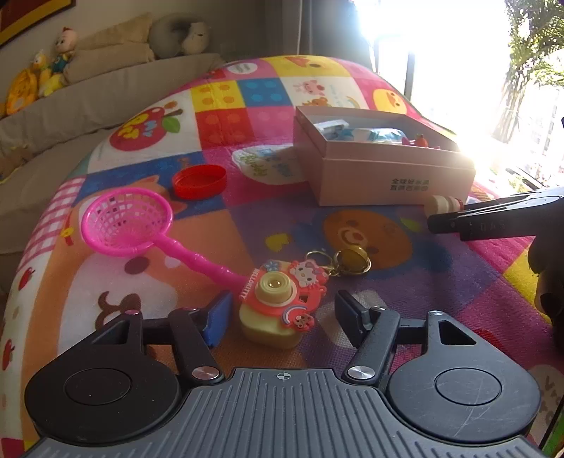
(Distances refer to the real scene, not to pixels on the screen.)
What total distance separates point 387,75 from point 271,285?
341.8cm

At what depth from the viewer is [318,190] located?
26.2 centimetres

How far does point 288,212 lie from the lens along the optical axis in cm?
25.7

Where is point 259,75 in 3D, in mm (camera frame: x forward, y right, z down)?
(516, -52, -353)

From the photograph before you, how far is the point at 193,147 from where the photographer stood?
40.4cm

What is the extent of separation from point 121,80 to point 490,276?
1.36 m

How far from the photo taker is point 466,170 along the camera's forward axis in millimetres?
249

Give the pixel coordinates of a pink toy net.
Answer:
(130, 221)

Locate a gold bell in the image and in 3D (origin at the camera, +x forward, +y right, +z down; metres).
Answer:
[350,260], at (0.189, 0.049, 0.020)

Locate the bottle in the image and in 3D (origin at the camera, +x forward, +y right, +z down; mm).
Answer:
(442, 204), at (232, 162, -29)

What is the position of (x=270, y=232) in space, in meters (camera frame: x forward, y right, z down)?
(0.231, -0.011, 0.000)

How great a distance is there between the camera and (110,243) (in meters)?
0.20

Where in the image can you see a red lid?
(199, 181)

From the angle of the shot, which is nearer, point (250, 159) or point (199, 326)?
point (199, 326)

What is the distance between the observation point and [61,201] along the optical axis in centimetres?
27.1

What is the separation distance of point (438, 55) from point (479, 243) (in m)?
2.73

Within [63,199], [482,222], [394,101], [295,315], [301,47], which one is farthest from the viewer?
[301,47]

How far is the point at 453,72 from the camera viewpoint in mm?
1734

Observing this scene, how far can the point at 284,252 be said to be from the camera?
0.21 m

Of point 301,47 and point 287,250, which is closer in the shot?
point 287,250

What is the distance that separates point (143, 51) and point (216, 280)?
49.84 inches
